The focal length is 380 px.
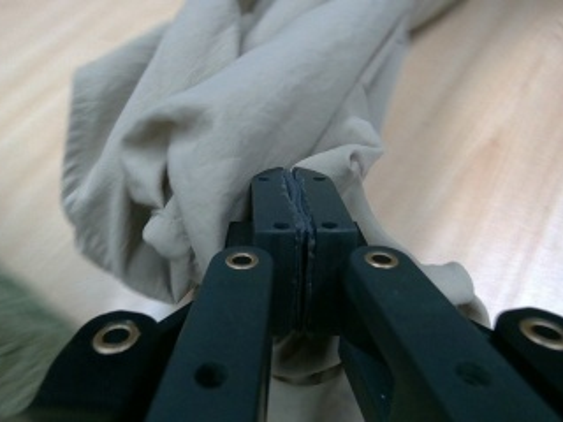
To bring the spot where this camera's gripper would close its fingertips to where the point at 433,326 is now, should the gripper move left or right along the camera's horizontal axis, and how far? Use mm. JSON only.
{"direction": "right", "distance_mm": 20}

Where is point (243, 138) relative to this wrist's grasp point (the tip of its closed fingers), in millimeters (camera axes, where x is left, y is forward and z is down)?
(17, 13, -26)

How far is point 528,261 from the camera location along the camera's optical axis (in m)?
0.192

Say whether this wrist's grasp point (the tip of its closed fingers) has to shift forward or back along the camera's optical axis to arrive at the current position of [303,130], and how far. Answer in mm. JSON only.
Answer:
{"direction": "forward", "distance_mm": 38}

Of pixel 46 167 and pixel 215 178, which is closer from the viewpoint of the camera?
pixel 215 178

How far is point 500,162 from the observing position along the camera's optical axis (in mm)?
223

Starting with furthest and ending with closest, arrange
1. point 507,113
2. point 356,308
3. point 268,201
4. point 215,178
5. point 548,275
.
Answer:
point 507,113 → point 548,275 → point 215,178 → point 268,201 → point 356,308

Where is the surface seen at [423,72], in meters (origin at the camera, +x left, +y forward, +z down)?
(-0.096, 0.264, -0.094)

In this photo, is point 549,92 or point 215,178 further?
point 549,92

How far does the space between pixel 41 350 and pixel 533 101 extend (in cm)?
31.0

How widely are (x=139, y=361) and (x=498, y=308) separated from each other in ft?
0.580

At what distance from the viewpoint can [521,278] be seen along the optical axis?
0.188m

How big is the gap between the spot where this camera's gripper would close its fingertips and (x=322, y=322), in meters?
0.034

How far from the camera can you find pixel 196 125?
0.425 feet

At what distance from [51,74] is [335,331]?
31.7 cm

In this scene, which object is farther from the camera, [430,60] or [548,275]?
[430,60]

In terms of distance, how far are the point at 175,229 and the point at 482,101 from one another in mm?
216

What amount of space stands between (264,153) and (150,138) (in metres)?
0.042

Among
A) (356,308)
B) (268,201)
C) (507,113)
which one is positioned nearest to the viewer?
(356,308)

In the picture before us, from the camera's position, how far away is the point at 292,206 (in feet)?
0.326

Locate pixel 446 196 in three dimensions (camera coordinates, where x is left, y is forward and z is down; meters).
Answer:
(-0.090, 0.214, -0.008)

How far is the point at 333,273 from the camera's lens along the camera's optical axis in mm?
88

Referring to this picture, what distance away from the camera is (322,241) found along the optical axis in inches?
3.38

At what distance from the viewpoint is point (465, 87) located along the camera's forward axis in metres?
0.254

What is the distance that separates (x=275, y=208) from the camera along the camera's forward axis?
97 mm

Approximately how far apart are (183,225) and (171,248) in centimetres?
1.1

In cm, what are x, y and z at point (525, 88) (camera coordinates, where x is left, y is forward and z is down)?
(-15.5, 25.0, -7.8)
